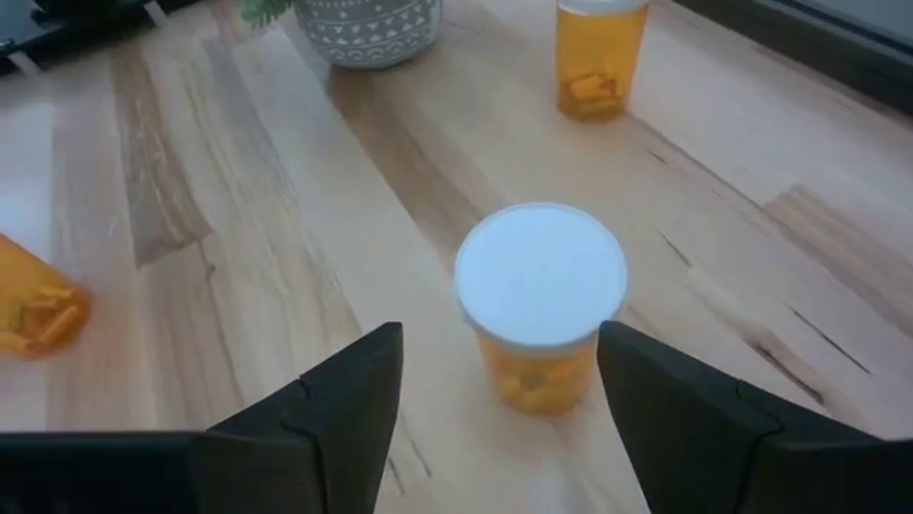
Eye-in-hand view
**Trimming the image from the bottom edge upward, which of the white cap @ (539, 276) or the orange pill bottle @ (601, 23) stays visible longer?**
the orange pill bottle

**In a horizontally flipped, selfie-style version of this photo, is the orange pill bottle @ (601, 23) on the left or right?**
left

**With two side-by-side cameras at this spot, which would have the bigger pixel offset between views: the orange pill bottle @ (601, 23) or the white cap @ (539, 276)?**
the white cap

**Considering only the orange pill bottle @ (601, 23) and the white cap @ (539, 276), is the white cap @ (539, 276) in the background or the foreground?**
the foreground

